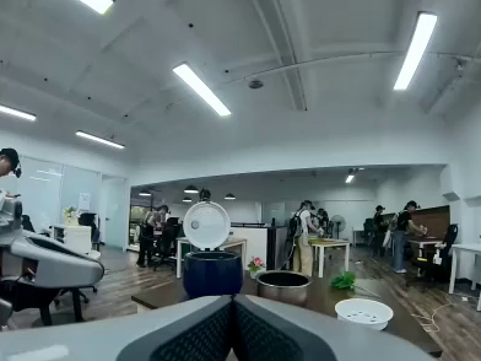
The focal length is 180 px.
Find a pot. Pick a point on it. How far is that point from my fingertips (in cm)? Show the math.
Where the fingertips would meet: at (223, 292), depth ≈ 10.7 cm
Pot: at (210, 271), depth ≈ 74.6 cm
Ahead = object depth − fingertip depth = 74.6 − 10.7 = 63.9 cm
Right of the fingertips ≈ -9.3 cm
Down from the fingertips ≈ 22.7 cm
Total distance = √(ahead² + right² + down²) = √(63.9² + (-9.3)² + 22.7²) = 68.4 cm
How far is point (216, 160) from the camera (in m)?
4.203
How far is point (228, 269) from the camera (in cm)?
76.1
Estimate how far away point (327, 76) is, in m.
2.455
